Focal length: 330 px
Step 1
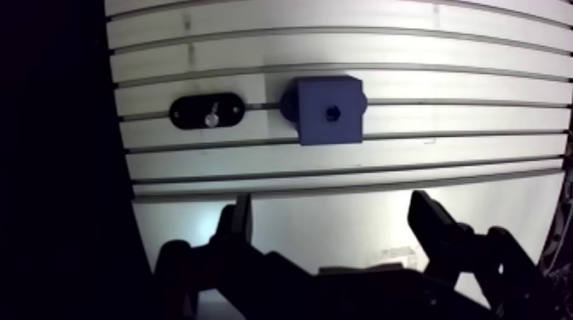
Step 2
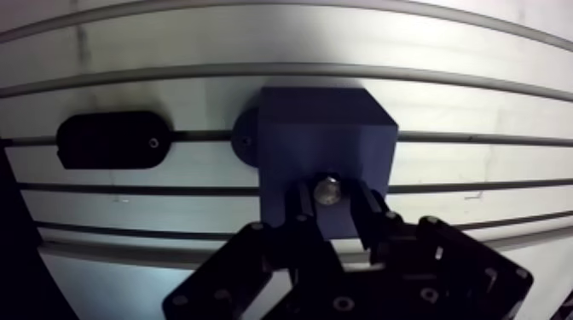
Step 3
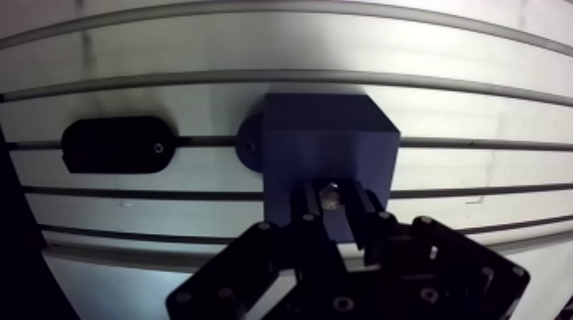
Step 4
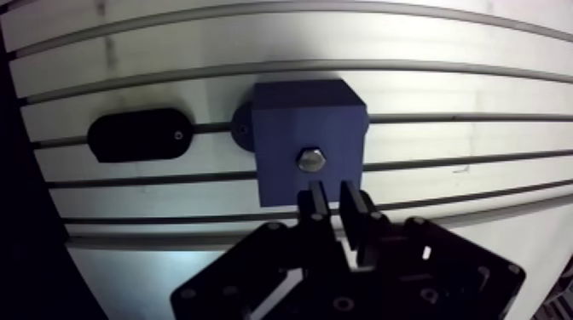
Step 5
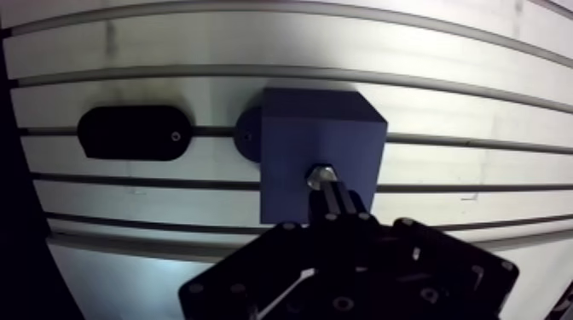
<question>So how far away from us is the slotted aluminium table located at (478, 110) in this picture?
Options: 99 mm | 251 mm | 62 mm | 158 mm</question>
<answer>251 mm</answer>
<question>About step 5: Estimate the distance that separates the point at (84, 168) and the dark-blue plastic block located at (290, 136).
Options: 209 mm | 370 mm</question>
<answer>209 mm</answer>
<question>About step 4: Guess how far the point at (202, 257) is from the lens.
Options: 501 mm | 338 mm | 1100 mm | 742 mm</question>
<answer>338 mm</answer>
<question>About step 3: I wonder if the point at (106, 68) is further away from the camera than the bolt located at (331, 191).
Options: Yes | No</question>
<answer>Yes</answer>
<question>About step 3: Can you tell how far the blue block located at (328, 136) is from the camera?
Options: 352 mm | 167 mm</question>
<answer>167 mm</answer>
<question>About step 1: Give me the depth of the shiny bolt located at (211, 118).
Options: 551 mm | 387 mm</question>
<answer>387 mm</answer>
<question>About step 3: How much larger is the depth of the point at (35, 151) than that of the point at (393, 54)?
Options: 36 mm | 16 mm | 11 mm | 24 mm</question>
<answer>36 mm</answer>
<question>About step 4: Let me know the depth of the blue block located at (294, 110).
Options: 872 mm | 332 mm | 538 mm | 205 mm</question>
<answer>205 mm</answer>
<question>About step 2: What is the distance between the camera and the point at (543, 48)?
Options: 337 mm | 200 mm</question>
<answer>200 mm</answer>
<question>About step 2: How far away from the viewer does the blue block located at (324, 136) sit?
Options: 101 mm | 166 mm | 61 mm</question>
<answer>166 mm</answer>
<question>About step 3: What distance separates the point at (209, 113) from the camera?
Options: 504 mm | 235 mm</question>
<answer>235 mm</answer>
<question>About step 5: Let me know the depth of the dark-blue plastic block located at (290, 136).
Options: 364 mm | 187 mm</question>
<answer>187 mm</answer>
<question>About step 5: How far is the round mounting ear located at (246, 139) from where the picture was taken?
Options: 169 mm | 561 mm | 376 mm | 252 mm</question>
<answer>252 mm</answer>
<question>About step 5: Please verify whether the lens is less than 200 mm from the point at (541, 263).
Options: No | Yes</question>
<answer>No</answer>
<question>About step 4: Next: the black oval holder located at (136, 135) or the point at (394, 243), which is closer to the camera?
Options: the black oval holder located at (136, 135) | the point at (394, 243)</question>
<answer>the point at (394, 243)</answer>
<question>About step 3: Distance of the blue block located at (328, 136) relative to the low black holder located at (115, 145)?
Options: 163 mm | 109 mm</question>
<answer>163 mm</answer>
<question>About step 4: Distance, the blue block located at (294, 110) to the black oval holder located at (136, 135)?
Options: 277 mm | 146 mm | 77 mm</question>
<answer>146 mm</answer>
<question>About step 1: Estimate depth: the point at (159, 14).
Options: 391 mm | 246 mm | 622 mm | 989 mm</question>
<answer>391 mm</answer>
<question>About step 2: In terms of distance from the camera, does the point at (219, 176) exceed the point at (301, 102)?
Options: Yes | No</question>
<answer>Yes</answer>
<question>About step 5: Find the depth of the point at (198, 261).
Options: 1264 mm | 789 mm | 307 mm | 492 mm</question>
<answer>307 mm</answer>
